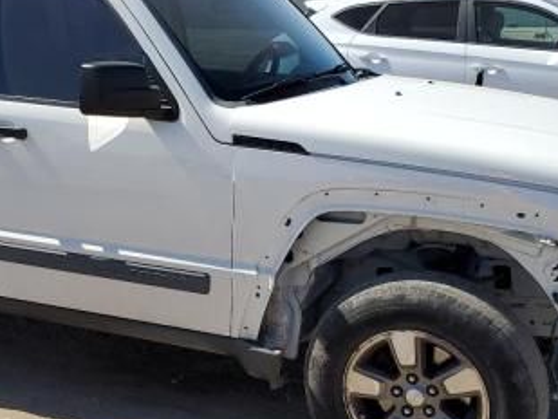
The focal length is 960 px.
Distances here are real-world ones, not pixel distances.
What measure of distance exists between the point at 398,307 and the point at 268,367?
0.62 metres

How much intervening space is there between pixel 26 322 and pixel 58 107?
6.33ft

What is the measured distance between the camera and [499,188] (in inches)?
137

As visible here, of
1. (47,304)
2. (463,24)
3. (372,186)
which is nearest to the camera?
(372,186)

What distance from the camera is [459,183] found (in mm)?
3532

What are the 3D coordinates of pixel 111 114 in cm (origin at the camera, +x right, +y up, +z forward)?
(-67, 38, 378)

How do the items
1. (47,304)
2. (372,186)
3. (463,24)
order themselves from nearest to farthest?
(372,186)
(47,304)
(463,24)

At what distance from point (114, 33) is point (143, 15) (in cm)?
17

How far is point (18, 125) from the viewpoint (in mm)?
4090

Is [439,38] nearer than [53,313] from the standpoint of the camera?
No

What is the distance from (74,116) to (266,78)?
855 mm

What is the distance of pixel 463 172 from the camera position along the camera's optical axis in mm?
3529

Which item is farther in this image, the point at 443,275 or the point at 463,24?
the point at 463,24

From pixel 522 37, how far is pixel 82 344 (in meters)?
5.40

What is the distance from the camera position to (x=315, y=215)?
12.2ft

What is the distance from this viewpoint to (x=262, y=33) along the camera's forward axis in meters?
4.58

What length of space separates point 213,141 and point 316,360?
3.11ft

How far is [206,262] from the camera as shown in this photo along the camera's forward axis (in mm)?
3870

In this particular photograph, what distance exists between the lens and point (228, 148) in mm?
3769

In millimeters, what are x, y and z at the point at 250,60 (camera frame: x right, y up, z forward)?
(-131, 666, 4294)

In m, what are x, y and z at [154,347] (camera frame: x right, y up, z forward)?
(-0.68, -0.76, 5.19)

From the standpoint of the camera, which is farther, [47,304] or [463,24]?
[463,24]

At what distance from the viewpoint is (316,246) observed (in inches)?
151
